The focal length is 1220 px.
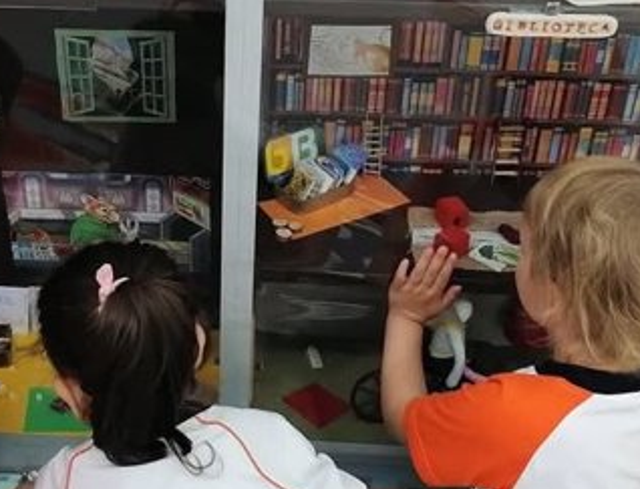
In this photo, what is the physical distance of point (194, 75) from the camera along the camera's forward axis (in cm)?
176

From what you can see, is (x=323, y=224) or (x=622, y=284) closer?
(x=622, y=284)

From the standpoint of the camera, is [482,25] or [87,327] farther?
[482,25]

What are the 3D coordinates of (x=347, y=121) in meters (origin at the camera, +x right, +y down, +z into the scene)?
(0.04, -0.18, 1.77)

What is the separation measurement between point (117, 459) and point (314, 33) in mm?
698

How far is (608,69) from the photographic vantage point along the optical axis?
175 cm

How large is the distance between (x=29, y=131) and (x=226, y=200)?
1.45 feet

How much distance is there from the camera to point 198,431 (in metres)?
1.28

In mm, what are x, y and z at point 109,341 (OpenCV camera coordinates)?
(-206, 95, 1181)

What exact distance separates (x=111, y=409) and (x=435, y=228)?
0.70 metres

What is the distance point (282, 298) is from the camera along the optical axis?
1.79m

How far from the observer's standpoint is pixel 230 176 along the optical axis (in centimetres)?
154

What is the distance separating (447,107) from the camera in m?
1.78

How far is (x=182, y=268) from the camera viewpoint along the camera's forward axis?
1.88m

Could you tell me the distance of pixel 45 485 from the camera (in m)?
1.31

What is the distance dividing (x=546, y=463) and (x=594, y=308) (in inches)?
7.0

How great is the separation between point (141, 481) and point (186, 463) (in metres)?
0.05

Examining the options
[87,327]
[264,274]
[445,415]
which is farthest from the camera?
[264,274]

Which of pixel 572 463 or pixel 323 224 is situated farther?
pixel 323 224

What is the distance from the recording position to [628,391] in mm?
1338

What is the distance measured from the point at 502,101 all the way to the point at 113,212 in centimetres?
61

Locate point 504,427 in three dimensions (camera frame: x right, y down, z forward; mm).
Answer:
(198, 199, 1353)

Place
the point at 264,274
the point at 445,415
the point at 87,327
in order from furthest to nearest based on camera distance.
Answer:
the point at 264,274 > the point at 445,415 > the point at 87,327
